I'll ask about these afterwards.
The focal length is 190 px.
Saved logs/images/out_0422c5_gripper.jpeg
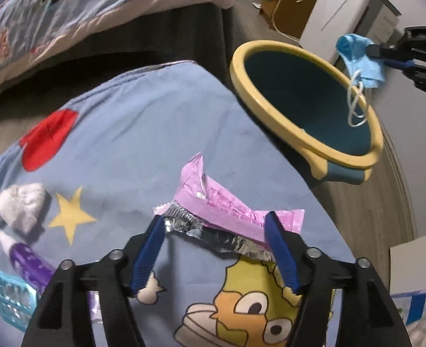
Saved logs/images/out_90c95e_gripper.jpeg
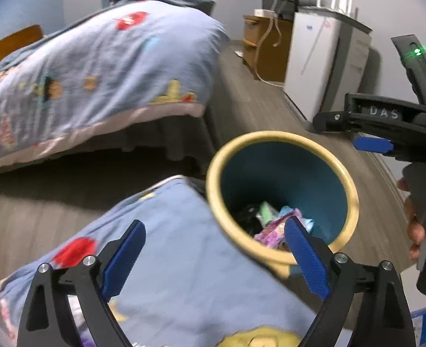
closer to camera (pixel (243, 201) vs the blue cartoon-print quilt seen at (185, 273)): the blue cartoon-print quilt seen at (185, 273)
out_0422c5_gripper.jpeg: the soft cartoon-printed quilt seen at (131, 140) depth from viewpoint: 17 cm
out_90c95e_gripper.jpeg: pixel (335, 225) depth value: 28 cm
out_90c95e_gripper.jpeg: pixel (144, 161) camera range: 67 cm
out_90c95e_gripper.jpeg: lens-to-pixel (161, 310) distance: 18 cm
